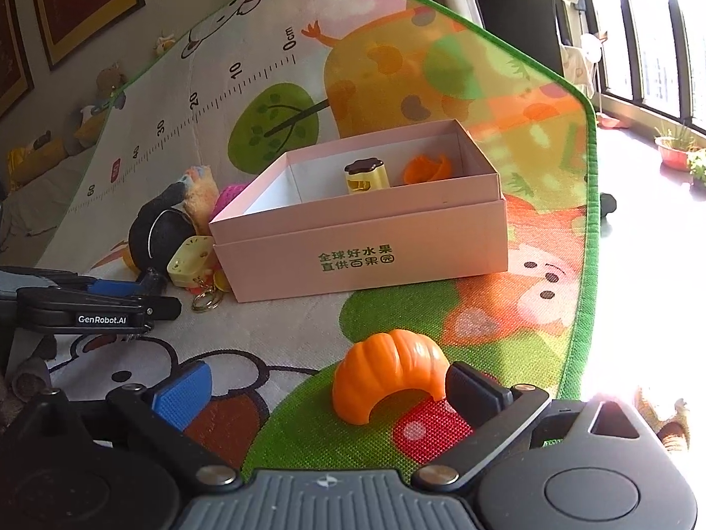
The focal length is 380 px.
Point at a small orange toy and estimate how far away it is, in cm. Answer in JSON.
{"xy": [392, 361], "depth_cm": 15.5}
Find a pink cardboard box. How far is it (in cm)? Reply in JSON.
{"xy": [294, 236], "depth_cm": 24.0}
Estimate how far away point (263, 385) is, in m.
0.201
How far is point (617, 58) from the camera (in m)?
2.064
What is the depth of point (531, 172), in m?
0.339
